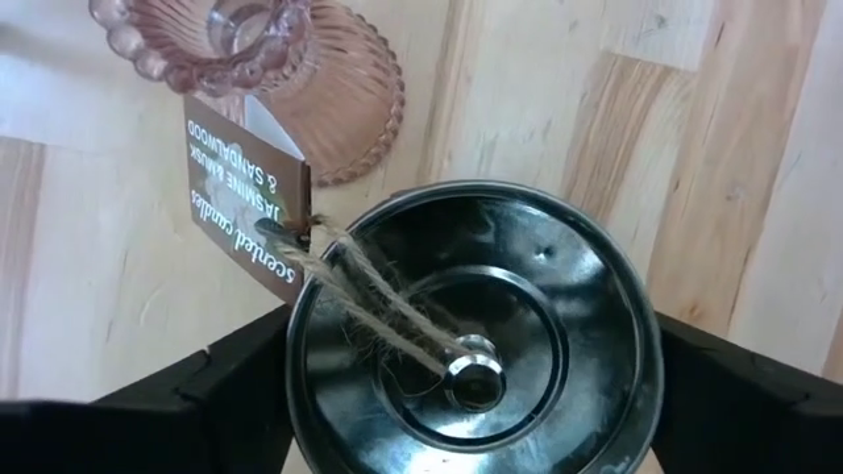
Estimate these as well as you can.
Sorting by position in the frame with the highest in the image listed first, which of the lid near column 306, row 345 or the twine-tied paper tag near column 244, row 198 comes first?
the twine-tied paper tag

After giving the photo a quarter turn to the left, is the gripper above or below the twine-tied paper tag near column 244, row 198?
above

